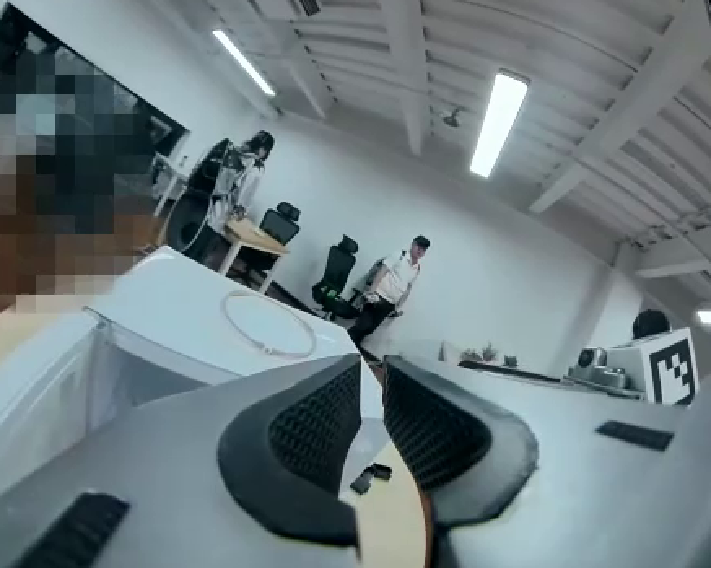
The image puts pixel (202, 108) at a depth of ten feet.
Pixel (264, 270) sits nine feet from the camera.
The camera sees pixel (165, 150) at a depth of ten feet.
